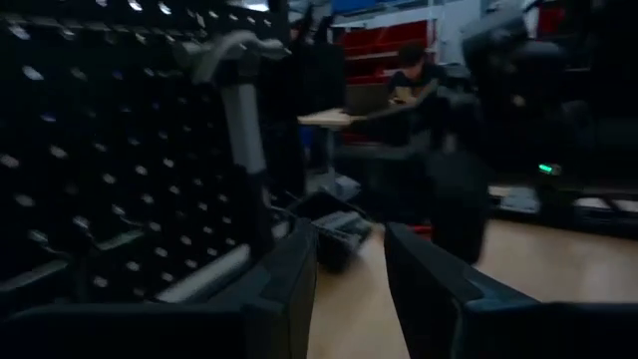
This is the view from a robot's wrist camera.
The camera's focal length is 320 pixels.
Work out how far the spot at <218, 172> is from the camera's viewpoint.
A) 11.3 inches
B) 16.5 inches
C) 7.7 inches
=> B
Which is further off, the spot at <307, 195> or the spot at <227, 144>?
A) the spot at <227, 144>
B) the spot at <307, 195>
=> B
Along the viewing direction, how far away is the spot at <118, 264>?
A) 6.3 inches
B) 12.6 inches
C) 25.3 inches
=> B
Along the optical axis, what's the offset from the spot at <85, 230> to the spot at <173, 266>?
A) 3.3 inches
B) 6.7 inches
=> A
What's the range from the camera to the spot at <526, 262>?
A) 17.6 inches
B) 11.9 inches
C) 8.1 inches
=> A
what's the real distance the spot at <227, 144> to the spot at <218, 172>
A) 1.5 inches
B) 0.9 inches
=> A
